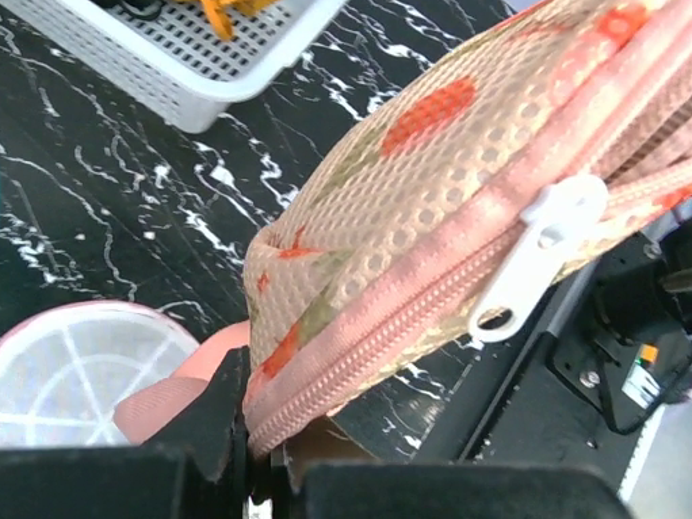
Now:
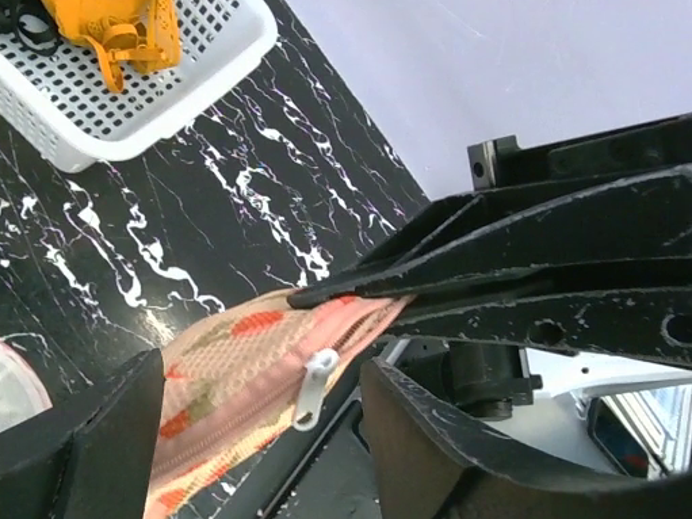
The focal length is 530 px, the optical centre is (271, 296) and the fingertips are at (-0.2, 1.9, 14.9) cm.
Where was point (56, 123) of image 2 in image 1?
[177, 75]
